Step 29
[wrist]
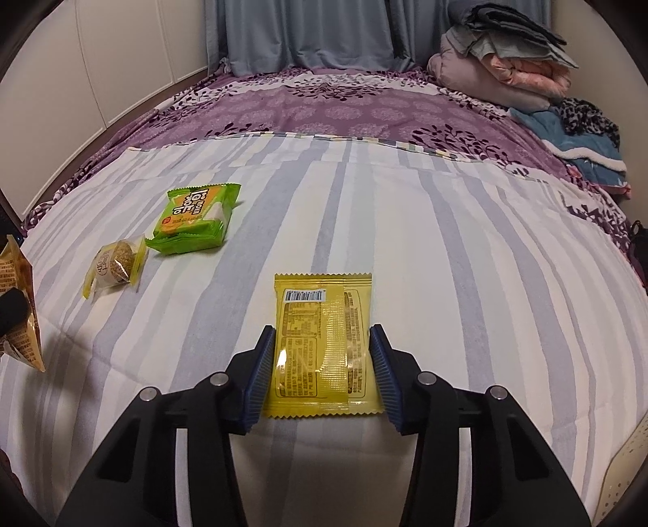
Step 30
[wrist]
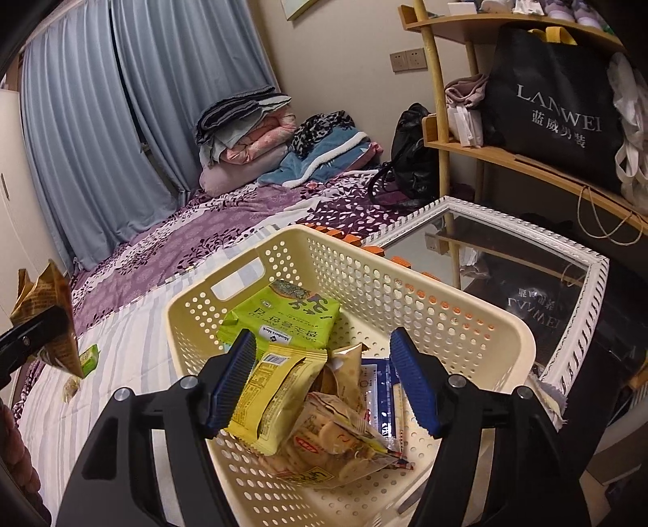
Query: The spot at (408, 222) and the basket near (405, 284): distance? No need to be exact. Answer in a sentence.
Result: They're about 32 cm apart.
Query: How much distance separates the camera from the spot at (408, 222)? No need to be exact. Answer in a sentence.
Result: I'd say 48 cm.
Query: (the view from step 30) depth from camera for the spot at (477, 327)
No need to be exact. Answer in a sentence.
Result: The camera is 15 cm from the spot at (477, 327).
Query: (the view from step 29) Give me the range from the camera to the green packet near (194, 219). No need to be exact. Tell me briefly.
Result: 17 cm.
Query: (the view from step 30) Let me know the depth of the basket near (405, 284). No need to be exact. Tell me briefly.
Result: Depth: 19 cm.
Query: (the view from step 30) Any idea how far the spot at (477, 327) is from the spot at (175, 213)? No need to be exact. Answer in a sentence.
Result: They're about 159 cm apart.
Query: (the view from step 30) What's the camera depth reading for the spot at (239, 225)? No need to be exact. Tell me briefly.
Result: Approximately 91 cm.
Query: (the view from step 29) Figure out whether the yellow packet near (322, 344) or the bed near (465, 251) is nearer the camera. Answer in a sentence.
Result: The yellow packet is in front.
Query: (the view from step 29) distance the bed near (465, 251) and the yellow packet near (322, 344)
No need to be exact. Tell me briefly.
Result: About 13 cm, straight-line.
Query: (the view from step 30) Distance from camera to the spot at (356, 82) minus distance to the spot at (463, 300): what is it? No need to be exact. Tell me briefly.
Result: Looks like 78 cm.
